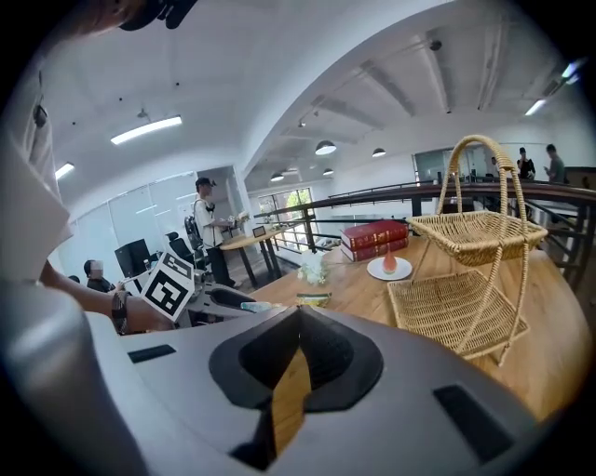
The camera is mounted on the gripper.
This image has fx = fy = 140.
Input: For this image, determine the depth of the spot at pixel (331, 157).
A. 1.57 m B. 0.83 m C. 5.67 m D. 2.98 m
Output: C
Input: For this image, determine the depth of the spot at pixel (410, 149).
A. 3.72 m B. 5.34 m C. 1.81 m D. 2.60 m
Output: A
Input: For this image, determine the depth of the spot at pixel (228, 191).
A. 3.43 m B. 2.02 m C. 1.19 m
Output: A
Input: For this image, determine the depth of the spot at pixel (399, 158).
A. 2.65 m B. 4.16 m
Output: B
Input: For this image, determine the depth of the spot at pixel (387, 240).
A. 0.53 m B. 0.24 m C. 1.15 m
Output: A
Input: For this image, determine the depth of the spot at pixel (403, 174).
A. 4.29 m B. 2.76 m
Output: A
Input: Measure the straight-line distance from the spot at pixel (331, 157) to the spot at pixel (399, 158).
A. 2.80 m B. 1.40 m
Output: A
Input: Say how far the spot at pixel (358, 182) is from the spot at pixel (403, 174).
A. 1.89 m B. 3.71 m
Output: A
